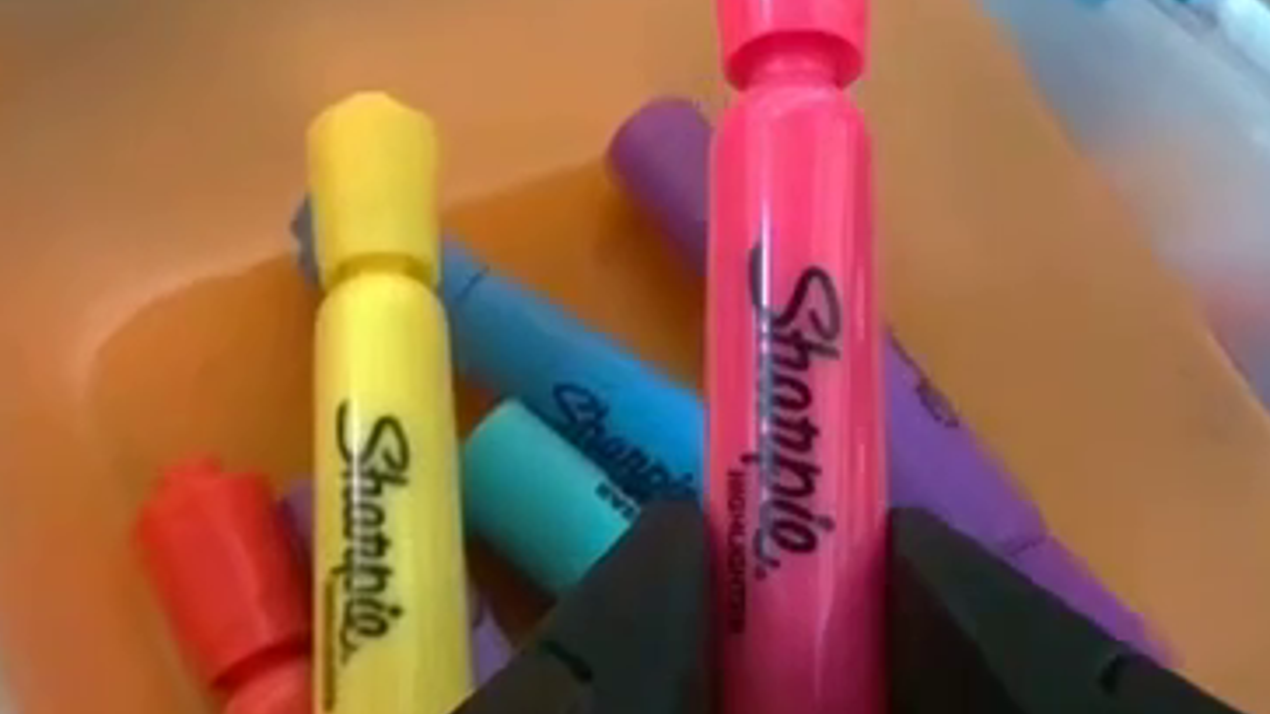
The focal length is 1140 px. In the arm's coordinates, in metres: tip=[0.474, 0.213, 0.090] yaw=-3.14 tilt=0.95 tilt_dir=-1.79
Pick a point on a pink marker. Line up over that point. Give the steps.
Pink marker: at (792, 330)
Going straight down, the gripper lands at: (811, 554)
Offset right in the picture ≈ -0.008 m
Offset up in the picture ≈ 0.013 m
Picture right, in the arm's axes = (cos(yaw), sin(yaw)) = (cos(-3.14), sin(-3.14)) = (-1.000, -0.002)
Picture up, in the arm's axes = (-sin(yaw), cos(yaw)) = (0.002, -1.000)
Move = offset right · picture right + offset up · picture up = -0.008 · (-1.000, -0.002) + 0.013 · (0.002, -1.000) = (0.008, -0.013) m
Target = tip + move = (0.474, 0.213) + (0.008, -0.013) = (0.482, 0.200) m
Distance to move = √(0.008² + (-0.013)²) = 0.015 m
Lined up already (within 0.02 m)? 0.015 < 0.02, so yes
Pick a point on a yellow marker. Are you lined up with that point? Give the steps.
Yellow marker: at (390, 516)
Going straight down, the gripper lands at: (811, 554)
Offset right in the picture ≈ -0.039 m
Offset up in the picture ≈ 0.011 m
Picture right, in the arm's axes = (cos(yaw), sin(yaw)) = (cos(-3.14), sin(-3.14)) = (-1.000, -0.002)
Picture up, in the arm's axes = (-sin(yaw), cos(yaw)) = (0.002, -1.000)
Move = offset right · picture right + offset up · picture up = -0.039 · (-1.000, -0.002) + 0.011 · (0.002, -1.000) = (0.039, -0.011) m
Target = tip + move = (0.474, 0.213) + (0.039, -0.011) = (0.513, 0.202) m
Distance to move = √(0.039² + (-0.011)²) = 0.041 m
Lined up (within 0.02 m)? 0.041 ≥ 0.02, so no
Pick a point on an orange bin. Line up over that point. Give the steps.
Orange bin: at (78, 61)
Going straight down, the gripper lands at: (811, 554)
Offset right in the picture ≈ -0.084 m
Offset up in the picture ≈ 0.059 m
Picture right, in the arm's axes = (cos(yaw), sin(yaw)) = (cos(-3.14), sin(-3.14)) = (-1.000, -0.002)
Picture up, in the arm's axes = (-sin(yaw), cos(yaw)) = (0.002, -1.000)
Move = offset right · picture right + offset up · picture up = -0.084 · (-1.000, -0.002) + 0.059 · (0.002, -1.000) = (0.084, -0.059) m
Target = tip + move = (0.474, 0.213) + (0.084, -0.059) = (0.558, 0.154) m
Distance to move = √(0.084² + (-0.059)²) = 0.103 m
Lined up already (within 0.02 m)? 0.103 ≥ 0.02, so no
